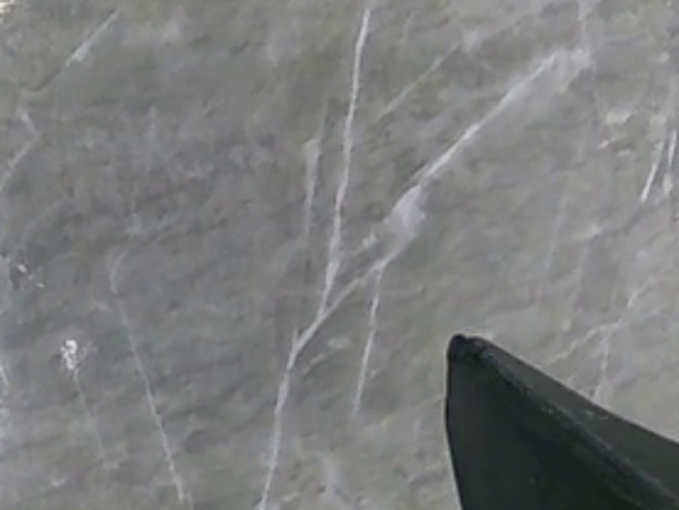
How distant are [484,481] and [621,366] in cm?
29.3

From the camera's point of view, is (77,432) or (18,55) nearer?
(18,55)

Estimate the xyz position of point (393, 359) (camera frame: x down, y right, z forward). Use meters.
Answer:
(0.040, 0.020, 0.375)

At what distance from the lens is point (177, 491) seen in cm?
35.6

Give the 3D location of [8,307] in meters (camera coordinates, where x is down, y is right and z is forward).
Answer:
(0.018, -0.115, 0.322)

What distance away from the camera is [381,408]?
0.378m

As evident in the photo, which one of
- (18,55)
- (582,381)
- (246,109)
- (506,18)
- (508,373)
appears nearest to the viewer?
(508,373)

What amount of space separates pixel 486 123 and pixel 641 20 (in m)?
0.073

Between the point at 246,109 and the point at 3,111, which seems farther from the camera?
the point at 246,109

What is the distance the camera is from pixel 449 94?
361 millimetres

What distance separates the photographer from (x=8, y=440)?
1.086 feet

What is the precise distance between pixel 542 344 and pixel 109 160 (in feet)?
0.615

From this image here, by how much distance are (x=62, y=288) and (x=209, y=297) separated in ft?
0.174

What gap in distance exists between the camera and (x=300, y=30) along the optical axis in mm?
337

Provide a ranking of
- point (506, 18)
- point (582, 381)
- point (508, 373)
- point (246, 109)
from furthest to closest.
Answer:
point (582, 381) → point (506, 18) → point (246, 109) → point (508, 373)

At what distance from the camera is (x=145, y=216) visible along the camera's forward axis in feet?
1.088

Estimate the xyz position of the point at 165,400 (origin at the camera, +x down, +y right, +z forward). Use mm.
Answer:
(53, -64, 348)

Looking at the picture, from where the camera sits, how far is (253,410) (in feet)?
1.181

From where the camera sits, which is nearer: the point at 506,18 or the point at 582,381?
the point at 506,18

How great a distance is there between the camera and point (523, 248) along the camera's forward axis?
384 millimetres

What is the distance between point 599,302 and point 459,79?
0.110 m

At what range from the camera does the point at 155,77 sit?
323 millimetres

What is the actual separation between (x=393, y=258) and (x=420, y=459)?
83mm
